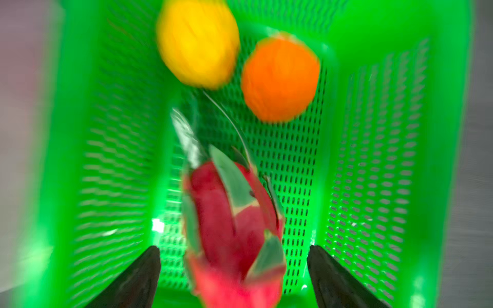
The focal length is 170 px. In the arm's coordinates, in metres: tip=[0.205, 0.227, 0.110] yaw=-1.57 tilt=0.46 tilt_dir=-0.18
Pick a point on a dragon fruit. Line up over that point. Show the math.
Dragon fruit: pixel (229, 213)
Spot straight below the gripper: (237, 235)
Error right in the image ≈ -0.006 m
Error up in the image ≈ 0.012 m
Image right, in the arm's axes = (cos(yaw), sin(yaw)) = (cos(-1.57), sin(-1.57)) = (0.001, -1.000)
Image up, in the arm's axes = (-sin(yaw), cos(yaw)) = (1.000, 0.001)
Move = error right * image right + error up * image up = -0.006 * (0.001, -1.000) + 0.012 * (1.000, 0.001) = (0.012, 0.006) m
Target = tip + move = (0.205, 0.227) + (0.012, 0.006) = (0.217, 0.233) m
Length of the move = sqrt(0.012^2 + 0.006^2) = 0.013 m
Lined up before moving (within 0.02 m)? 0.013 < 0.02, so yes
